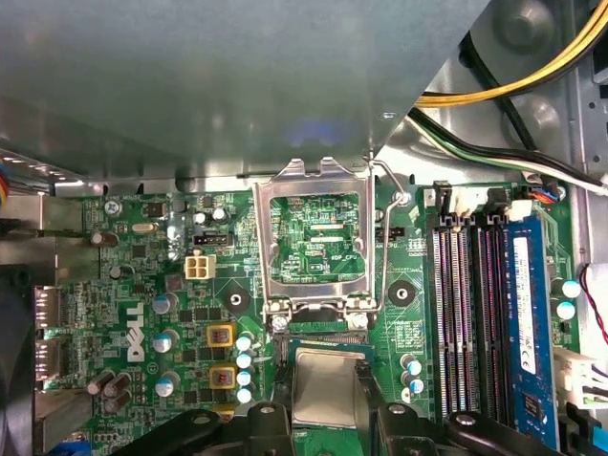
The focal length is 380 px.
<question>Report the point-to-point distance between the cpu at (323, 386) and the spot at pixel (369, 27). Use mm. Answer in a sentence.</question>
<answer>The straight-line distance between the cpu at (323, 386) and the spot at pixel (369, 27) is 144 mm.</answer>
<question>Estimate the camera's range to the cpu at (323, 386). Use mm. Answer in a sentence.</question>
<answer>The range from the camera to the cpu at (323, 386) is 164 mm.</answer>
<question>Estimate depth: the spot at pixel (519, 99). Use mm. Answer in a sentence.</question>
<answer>The depth at the spot at pixel (519, 99) is 189 mm.</answer>
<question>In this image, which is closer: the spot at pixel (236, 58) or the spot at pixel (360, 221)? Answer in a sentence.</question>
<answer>In this photo, of the spot at pixel (236, 58) and the spot at pixel (360, 221), the one closer to the camera is the spot at pixel (236, 58).</answer>
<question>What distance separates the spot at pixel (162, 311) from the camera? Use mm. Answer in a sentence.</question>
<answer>In this image, the depth of the spot at pixel (162, 311) is roughly 164 mm.</answer>
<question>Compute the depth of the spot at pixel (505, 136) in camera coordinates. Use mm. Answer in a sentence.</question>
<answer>Relative to the camera, the spot at pixel (505, 136) sits at a depth of 187 mm.</answer>
